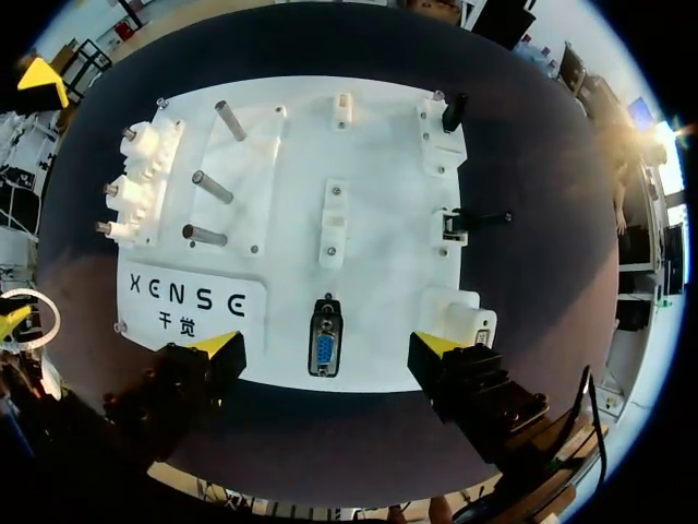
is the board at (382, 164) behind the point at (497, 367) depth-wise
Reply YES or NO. YES
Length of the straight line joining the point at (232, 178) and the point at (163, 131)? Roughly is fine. 4 in
